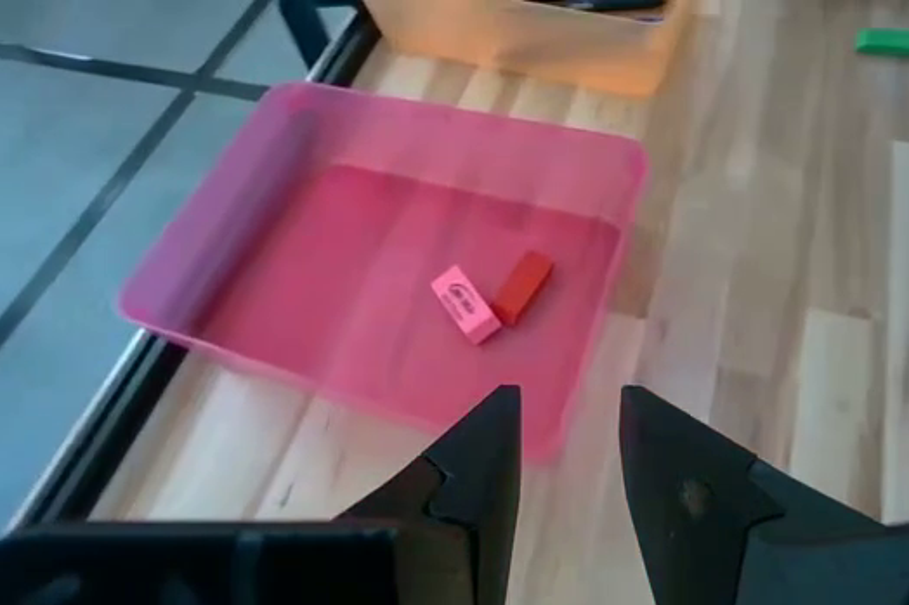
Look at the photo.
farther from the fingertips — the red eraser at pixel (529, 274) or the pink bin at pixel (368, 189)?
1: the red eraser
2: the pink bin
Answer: 2: the pink bin
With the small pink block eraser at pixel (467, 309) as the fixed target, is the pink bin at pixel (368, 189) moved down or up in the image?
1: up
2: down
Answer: 2: down
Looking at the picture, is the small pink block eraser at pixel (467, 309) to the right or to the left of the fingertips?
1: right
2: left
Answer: 2: left
